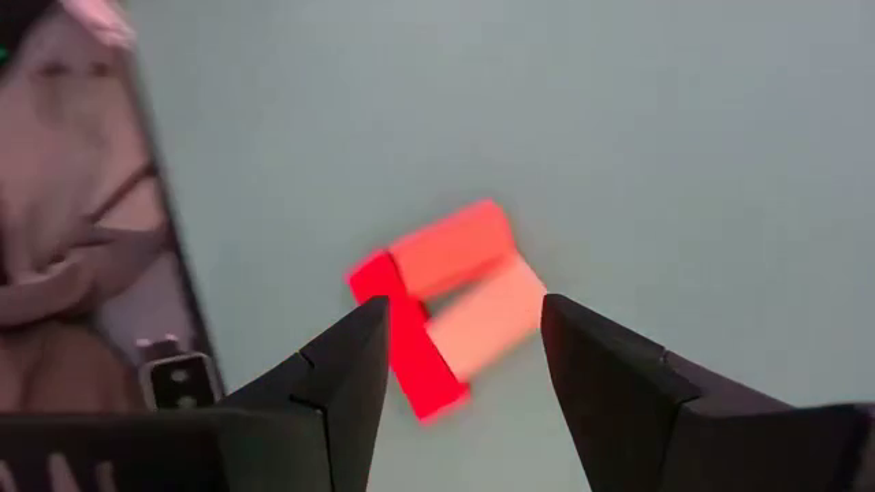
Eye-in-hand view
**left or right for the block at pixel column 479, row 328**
Right!

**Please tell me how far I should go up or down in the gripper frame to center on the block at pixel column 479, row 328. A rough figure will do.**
Shift 6 cm down to line up.

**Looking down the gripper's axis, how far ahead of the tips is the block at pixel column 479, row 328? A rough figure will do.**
Approximately 9 cm.

